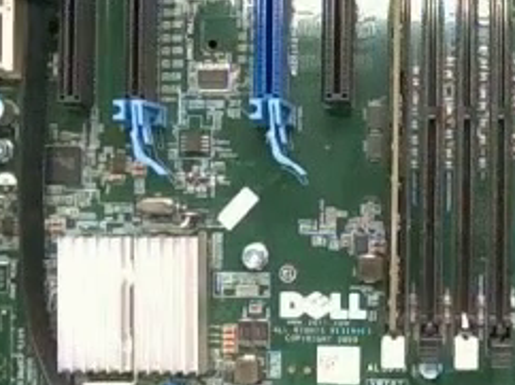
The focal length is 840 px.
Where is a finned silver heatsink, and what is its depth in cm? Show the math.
Position in the image: (128, 290)
Edge pixels: (56, 305), (205, 305)
Size in pixels = 205 − 56 = 149 px
Physical size ≈ 4.6 cm
Distance from the camera = focal length × physical size / size in pixels = 840 × 4.6 / 149 = 25.9 cm
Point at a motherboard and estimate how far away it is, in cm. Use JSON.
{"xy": [475, 160], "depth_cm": 25.0}
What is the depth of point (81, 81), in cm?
25.4
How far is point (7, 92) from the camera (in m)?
0.264
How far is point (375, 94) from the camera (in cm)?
25.5
